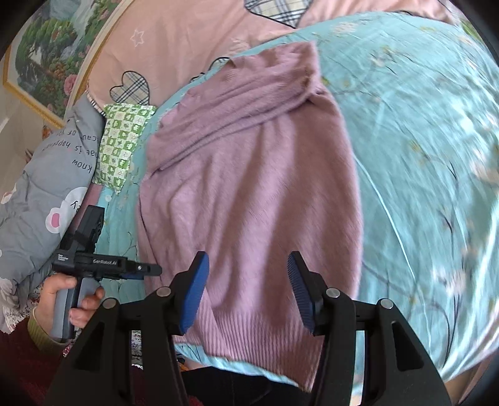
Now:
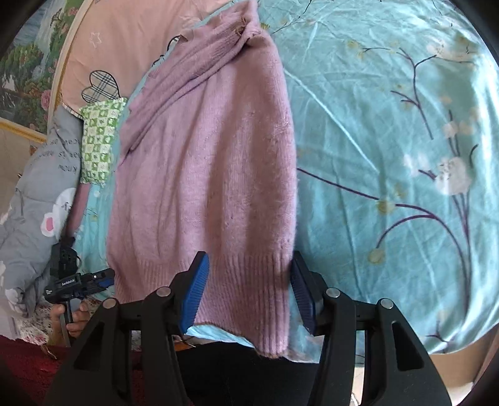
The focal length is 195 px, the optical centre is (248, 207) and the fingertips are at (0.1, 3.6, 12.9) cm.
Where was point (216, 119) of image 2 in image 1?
[278, 181]
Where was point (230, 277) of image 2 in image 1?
[286, 334]
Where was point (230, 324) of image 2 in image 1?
[273, 365]
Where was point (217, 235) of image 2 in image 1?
[275, 298]
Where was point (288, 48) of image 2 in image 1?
[354, 125]
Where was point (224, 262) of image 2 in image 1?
[283, 323]
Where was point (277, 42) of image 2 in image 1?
[343, 111]
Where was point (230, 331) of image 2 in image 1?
[270, 370]
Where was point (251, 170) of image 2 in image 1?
[322, 257]
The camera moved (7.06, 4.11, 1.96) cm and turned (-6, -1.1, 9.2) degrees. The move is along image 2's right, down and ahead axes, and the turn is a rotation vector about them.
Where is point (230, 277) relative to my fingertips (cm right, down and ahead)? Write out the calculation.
Same point in image 1: (286, 334)
Lens distortion: too large to triangulate
Depth: about 14.2 cm
Right of the camera: about -1.4 cm
Down from the camera: about 5.4 cm
Offset = (right, down, depth) - fingertips = (-1.4, 5.4, 14.2) - (0.1, 3.6, 12.9) = (-1.5, 1.8, 1.3) cm
Would closing now pinch that exact spot? no
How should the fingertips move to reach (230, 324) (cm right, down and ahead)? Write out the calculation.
Same point in image 1: (273, 365)
Lens distortion: too large to triangulate
Depth: about 14.5 cm
Right of the camera: about -1.5 cm
Down from the camera: about 10.0 cm
Offset = (right, down, depth) - fingertips = (-1.5, 10.0, 14.5) - (0.1, 3.6, 12.9) = (-1.6, 6.4, 1.6) cm
Would closing now pinch that exact spot? no
